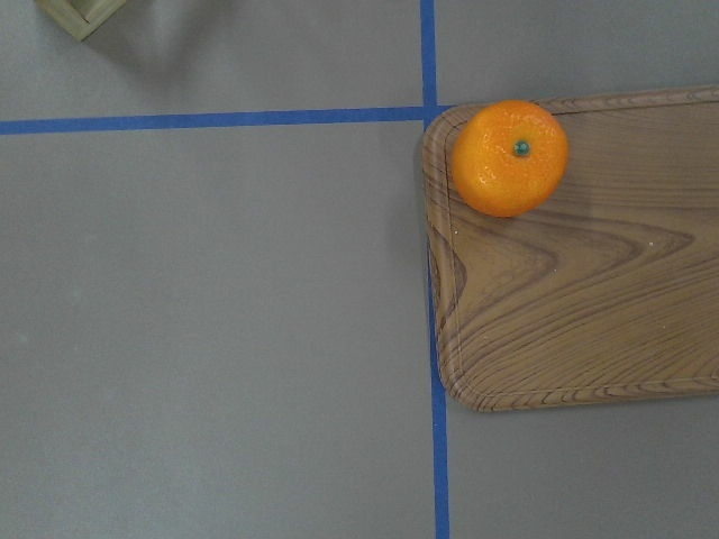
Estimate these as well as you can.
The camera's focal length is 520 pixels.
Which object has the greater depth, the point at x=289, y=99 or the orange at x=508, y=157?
It's the point at x=289, y=99.
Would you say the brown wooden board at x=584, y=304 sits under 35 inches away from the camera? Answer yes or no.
yes
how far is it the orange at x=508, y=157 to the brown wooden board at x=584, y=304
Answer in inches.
That's roughly 4.9 inches.
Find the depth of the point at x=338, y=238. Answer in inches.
Roughly 15.0 inches from the viewpoint.
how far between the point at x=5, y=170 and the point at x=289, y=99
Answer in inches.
8.6 inches or so.
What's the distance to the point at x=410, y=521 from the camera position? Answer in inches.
About 14.9 inches.
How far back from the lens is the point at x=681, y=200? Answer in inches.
14.4 inches, roughly.
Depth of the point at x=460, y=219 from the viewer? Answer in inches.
Somewhere near 14.5 inches.
